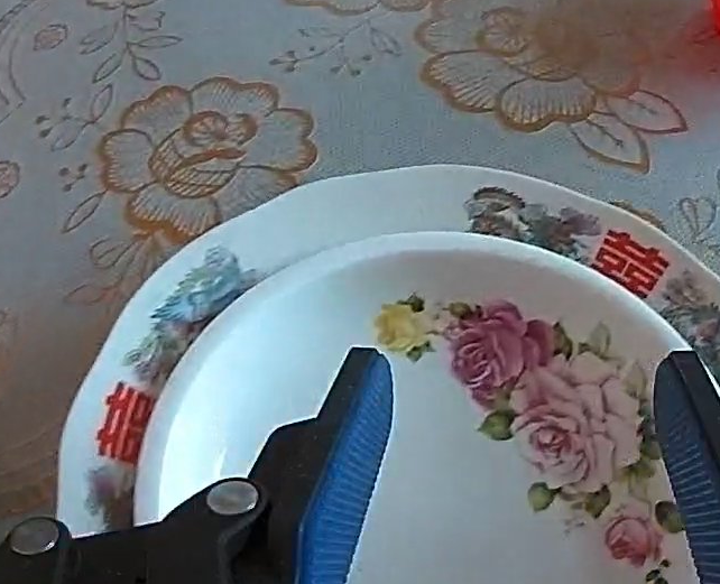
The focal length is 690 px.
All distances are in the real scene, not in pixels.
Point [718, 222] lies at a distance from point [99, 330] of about 232 millimeters.
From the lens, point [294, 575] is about 74 millimeters away.
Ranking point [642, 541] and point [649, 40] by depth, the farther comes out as point [649, 40].
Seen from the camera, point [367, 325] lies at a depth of 197 millimeters.
